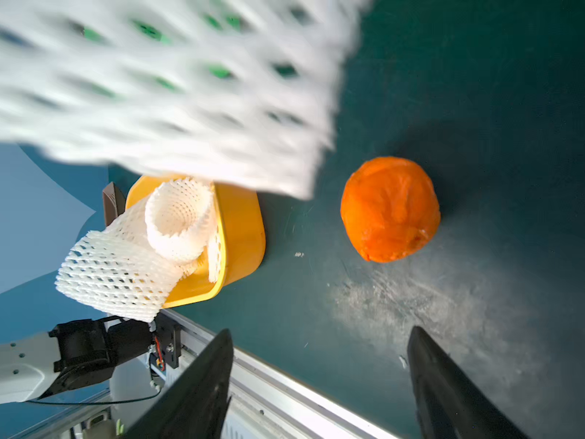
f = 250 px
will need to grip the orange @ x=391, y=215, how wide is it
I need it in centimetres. 5.8
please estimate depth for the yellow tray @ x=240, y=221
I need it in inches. 10.0
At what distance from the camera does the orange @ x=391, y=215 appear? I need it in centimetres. 14.7
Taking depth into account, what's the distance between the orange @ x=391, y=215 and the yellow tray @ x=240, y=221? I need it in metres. 0.164
